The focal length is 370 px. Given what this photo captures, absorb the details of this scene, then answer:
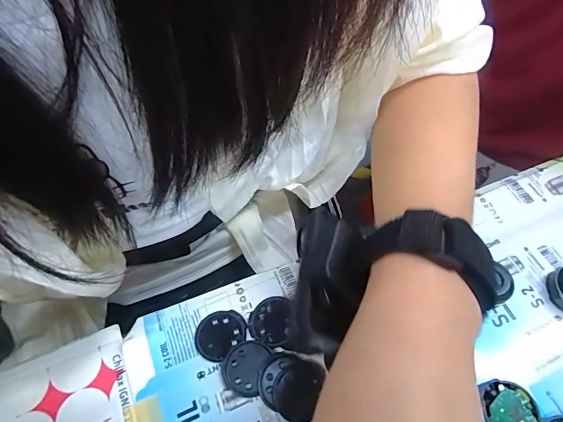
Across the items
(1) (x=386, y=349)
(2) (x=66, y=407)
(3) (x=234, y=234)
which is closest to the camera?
(1) (x=386, y=349)

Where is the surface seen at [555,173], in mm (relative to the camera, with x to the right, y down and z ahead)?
(219, -30, 287)

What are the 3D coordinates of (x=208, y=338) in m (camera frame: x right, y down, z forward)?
(-0.043, 0.076, 0.225)

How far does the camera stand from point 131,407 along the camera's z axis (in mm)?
208

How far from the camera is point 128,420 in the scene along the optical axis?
205 mm

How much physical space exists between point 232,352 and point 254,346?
1.3 centimetres

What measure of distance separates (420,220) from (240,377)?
13.5 cm

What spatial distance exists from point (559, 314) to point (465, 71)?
0.165m

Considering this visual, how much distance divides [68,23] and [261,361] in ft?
0.595

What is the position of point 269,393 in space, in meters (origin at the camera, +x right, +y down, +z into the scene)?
(-0.006, 0.100, 0.205)

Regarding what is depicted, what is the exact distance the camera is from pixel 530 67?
0.475 m

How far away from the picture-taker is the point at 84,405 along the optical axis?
209 millimetres

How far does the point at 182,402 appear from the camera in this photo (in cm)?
20.8

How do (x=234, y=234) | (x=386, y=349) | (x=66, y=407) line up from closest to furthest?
(x=386, y=349), (x=66, y=407), (x=234, y=234)

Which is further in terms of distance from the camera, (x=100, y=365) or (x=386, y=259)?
(x=100, y=365)

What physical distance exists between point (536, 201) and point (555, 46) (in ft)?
0.936

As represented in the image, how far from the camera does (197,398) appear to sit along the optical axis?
209mm

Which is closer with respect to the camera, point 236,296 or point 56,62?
point 56,62

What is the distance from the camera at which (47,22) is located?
12.1cm

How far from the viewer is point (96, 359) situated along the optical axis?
22.0cm

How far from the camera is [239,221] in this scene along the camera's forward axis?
0.883 feet

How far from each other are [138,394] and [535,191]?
1.002ft
